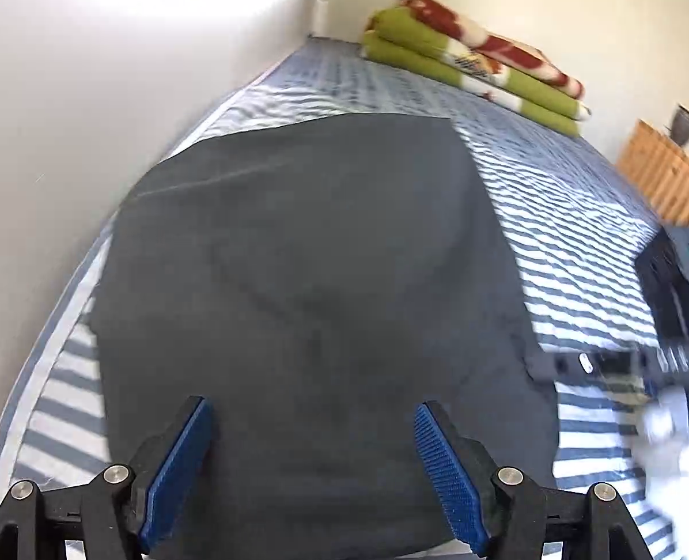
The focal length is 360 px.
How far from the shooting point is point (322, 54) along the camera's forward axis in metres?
0.999

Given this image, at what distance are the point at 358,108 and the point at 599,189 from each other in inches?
26.70

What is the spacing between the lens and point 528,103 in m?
1.108

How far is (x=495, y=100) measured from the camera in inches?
43.84

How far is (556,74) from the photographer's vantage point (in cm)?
103.0

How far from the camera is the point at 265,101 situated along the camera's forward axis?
0.534 m

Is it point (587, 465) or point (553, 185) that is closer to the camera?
point (587, 465)

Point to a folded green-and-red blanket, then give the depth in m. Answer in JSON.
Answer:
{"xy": [474, 59], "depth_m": 1.035}

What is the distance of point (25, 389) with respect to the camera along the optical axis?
15.5 cm

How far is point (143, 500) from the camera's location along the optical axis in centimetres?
5.5

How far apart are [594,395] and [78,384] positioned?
16.37 inches

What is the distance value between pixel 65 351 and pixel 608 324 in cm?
55.5

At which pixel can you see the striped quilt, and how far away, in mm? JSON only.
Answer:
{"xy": [571, 238], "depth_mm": 480}

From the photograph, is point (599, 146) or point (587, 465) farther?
point (599, 146)

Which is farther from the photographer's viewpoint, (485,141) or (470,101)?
(470,101)

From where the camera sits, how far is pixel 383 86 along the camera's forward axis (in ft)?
2.674

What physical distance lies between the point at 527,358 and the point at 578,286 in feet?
0.800

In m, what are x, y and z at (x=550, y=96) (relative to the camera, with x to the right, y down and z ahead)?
(0.816, -0.724, 1.078)

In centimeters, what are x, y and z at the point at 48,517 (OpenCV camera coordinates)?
(-6.4, 5.1, 4.3)
